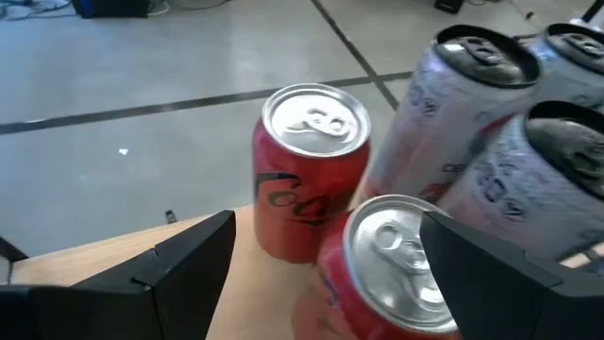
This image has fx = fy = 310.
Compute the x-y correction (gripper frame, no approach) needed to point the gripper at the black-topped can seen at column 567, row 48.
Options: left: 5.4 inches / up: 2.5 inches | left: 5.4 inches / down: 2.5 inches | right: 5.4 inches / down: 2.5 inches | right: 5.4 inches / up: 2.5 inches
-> right: 5.4 inches / up: 2.5 inches
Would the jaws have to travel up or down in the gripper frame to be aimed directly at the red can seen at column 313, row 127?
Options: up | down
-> up
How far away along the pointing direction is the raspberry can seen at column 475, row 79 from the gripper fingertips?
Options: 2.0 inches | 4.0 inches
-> 2.0 inches
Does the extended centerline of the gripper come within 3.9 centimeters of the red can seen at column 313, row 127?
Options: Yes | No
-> Yes
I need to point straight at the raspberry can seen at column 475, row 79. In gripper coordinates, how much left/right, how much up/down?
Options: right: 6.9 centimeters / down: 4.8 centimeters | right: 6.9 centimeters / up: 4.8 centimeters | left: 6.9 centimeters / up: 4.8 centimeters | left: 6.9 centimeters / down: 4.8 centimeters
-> right: 6.9 centimeters / up: 4.8 centimeters
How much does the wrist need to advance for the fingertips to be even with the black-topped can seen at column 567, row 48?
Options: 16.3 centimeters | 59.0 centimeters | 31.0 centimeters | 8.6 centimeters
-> 8.6 centimeters
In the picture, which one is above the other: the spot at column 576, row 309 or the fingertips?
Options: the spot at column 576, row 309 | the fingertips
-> the fingertips
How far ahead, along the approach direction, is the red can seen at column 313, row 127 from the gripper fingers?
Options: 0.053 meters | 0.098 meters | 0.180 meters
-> 0.053 meters
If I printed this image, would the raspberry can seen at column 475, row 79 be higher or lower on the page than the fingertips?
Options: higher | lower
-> higher
